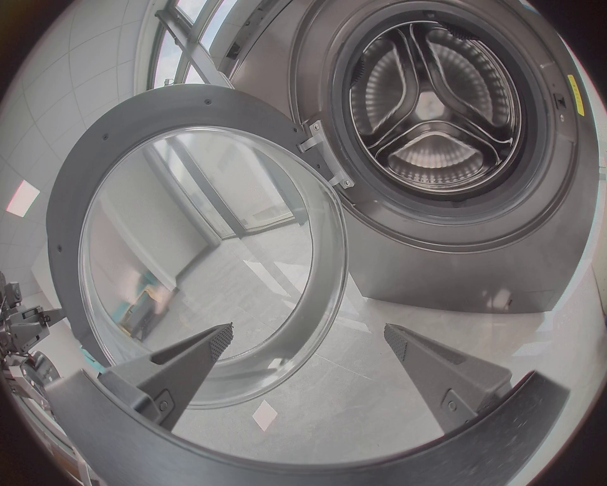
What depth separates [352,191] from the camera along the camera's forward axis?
301 millimetres

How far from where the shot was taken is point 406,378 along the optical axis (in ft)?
0.93

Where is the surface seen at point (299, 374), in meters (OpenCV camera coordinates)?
(-0.014, 0.417, 0.434)

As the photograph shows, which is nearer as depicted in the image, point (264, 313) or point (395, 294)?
point (395, 294)

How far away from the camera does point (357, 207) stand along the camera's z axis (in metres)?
0.32

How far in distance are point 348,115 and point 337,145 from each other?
2.09 inches

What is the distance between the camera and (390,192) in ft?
0.85

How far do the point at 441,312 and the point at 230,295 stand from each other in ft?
3.96

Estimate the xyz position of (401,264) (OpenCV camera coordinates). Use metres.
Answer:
(0.221, 0.048, 0.338)

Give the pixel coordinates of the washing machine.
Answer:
(480, 271)

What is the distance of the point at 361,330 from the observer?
459 mm

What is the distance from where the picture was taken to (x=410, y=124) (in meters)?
0.35

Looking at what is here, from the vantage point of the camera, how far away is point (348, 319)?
0.51m

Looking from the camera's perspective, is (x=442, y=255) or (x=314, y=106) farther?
(x=442, y=255)

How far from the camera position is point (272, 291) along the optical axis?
0.89m

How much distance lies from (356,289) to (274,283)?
20.44 inches

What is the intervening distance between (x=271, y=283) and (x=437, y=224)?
88.8 centimetres

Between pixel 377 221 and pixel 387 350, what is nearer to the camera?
pixel 377 221
